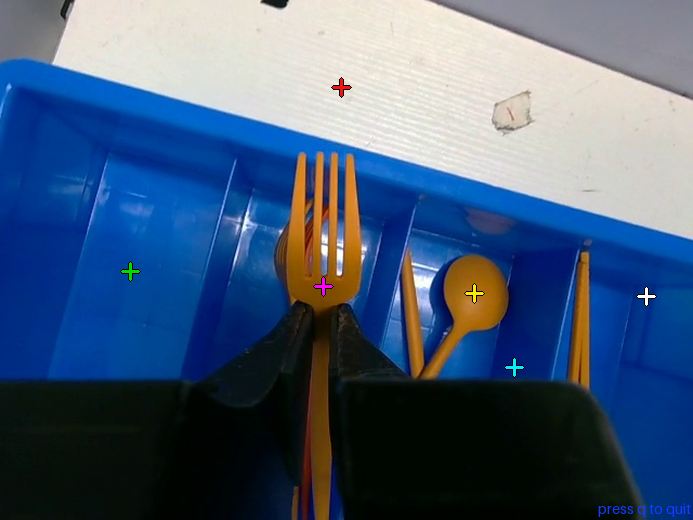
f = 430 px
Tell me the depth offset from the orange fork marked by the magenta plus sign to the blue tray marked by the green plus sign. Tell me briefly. Looks like 9.9 cm.
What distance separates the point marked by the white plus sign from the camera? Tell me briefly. 24.7 cm, roughly.
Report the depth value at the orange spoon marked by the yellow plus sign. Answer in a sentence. It's 23.6 cm away.
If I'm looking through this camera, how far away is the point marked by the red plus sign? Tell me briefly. Close to 25.4 cm.
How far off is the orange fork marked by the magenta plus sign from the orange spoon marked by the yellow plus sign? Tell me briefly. approx 13.1 cm
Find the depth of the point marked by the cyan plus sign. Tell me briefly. Roughly 22.8 cm.
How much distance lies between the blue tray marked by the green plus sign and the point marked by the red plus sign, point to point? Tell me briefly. Somewhere around 16.1 cm.
